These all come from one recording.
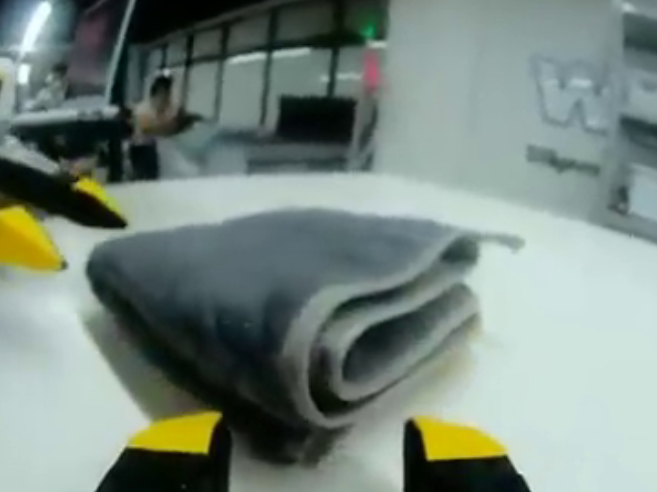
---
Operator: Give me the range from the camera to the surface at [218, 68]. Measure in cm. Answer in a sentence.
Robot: The camera's distance to the surface at [218, 68] comes out to 462.3 cm.
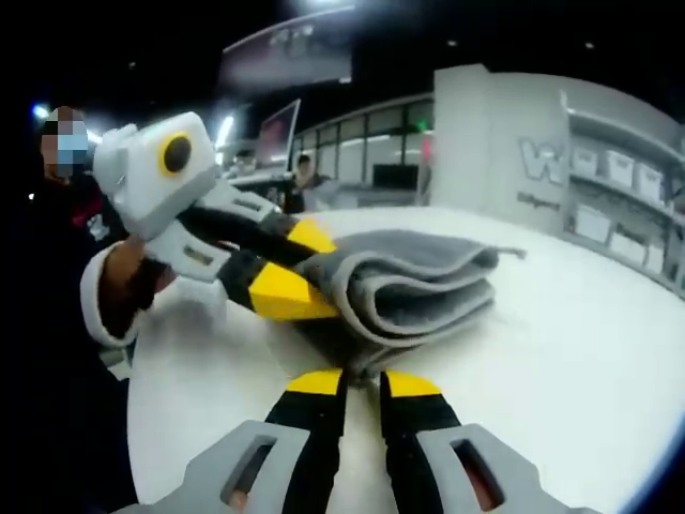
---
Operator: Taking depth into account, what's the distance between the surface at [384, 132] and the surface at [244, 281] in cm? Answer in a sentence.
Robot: The surface at [384, 132] and the surface at [244, 281] sit about 433.9 cm from each other.
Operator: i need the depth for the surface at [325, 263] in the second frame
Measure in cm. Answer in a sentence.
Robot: The surface at [325, 263] in the second frame has a depth from the camera of 11.0 cm.
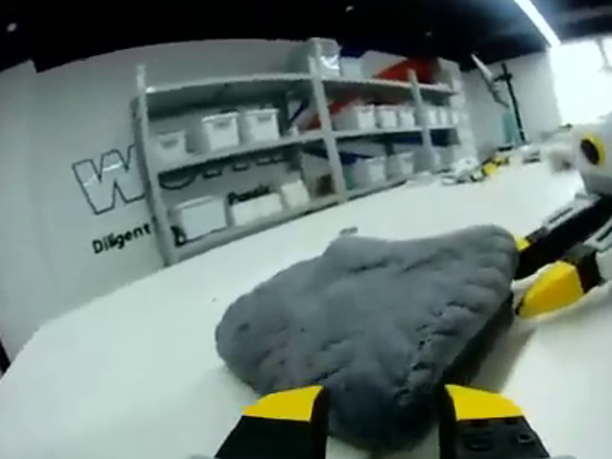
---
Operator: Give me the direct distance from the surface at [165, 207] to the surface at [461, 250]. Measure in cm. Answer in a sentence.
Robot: The straight-line distance between the surface at [165, 207] and the surface at [461, 250] is 268.0 cm.
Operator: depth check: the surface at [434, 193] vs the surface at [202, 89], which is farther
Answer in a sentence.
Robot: Between the surface at [434, 193] and the surface at [202, 89], the object deeper in the scene is the surface at [202, 89].
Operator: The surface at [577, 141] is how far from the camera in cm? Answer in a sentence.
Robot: Measured from the camera, the surface at [577, 141] is 17.1 cm away.
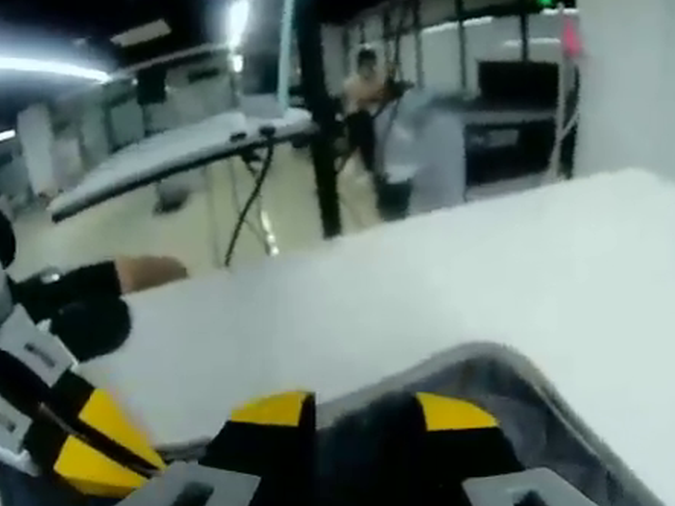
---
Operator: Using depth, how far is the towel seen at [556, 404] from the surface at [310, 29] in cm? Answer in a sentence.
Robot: The surface at [310, 29] lies at a distance from the towel seen at [556, 404] of about 47.8 cm.
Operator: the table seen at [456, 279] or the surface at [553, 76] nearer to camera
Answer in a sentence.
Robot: Of the two, the table seen at [456, 279] and the surface at [553, 76], the one nearest the camera is the table seen at [456, 279].
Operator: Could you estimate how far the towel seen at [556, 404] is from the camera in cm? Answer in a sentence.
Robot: The distance from the camera to the towel seen at [556, 404] is 12.9 cm.
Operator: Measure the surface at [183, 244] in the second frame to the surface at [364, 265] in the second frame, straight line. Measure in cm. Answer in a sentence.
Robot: A straight line from the surface at [183, 244] in the second frame to the surface at [364, 265] in the second frame would be 10.7 cm long.
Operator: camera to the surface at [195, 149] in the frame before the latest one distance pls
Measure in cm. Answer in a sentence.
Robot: The surface at [195, 149] in the frame before the latest one has a depth from the camera of 229.2 cm.
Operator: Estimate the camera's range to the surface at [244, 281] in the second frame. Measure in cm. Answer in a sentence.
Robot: The surface at [244, 281] in the second frame has a depth from the camera of 10.3 cm.
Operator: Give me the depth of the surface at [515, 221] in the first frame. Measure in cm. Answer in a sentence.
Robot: Along the camera's viewing axis, the surface at [515, 221] in the first frame is 69.2 cm out.
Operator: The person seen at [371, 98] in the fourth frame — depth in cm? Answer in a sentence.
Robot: The range from the camera to the person seen at [371, 98] in the fourth frame is 227.3 cm.
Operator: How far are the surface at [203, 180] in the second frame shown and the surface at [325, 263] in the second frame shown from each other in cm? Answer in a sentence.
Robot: The surface at [325, 263] in the second frame shown lies at a distance from the surface at [203, 180] in the second frame shown of about 11.3 cm.
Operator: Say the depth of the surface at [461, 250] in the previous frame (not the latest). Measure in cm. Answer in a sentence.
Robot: The scene depth at the surface at [461, 250] in the previous frame (not the latest) is 18.2 cm.
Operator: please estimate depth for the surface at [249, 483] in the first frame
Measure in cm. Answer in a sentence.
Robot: The surface at [249, 483] in the first frame sits 11.7 cm from the camera.
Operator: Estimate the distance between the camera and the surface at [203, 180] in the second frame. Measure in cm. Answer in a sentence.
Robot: From the lens, the surface at [203, 180] in the second frame is about 12.6 cm away.
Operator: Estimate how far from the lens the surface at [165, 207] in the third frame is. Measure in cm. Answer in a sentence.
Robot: From the lens, the surface at [165, 207] in the third frame is about 251.2 cm away.
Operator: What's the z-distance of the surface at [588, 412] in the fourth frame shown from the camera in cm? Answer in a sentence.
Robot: Relative to the camera, the surface at [588, 412] in the fourth frame shown sits at a depth of 12.4 cm.
